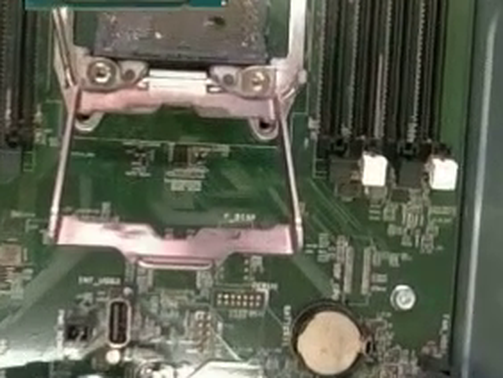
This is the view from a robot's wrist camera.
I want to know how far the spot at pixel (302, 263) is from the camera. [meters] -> 0.225
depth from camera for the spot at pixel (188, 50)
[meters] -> 0.212
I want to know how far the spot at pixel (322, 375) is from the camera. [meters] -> 0.224
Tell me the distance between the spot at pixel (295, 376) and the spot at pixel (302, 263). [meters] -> 0.037
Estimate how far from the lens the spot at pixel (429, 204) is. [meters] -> 0.228
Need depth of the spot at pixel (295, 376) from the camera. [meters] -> 0.227
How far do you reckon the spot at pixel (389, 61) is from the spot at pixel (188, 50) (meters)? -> 0.062
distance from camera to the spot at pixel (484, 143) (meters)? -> 0.222
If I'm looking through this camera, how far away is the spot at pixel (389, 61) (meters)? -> 0.222
